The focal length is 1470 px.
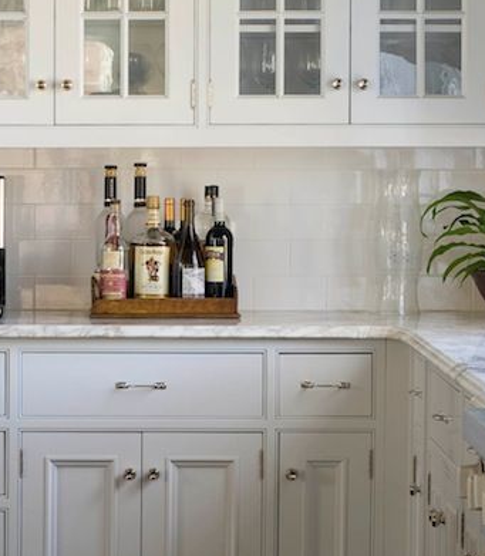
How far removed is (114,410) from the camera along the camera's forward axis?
12.2ft

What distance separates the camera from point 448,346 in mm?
3238

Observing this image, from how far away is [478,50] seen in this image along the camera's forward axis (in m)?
3.83

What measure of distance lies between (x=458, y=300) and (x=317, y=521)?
82cm

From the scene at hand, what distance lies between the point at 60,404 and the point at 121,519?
0.33 meters

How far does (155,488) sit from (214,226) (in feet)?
2.42

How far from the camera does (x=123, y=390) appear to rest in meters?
3.71

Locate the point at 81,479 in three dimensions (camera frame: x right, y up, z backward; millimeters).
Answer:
(-404, -507, -3730)

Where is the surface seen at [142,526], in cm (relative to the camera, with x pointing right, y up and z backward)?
(-25, -62, -372)

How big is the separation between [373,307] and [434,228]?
29 centimetres

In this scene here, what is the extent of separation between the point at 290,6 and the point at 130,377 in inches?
41.5

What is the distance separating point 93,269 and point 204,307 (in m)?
0.46

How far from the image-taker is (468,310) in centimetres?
418

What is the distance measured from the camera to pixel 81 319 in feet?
12.8

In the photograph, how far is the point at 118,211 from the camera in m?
3.98

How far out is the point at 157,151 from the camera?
4.17m

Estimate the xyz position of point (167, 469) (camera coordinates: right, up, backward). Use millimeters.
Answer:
(-189, -481, -3717)

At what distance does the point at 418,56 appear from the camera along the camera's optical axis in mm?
3834
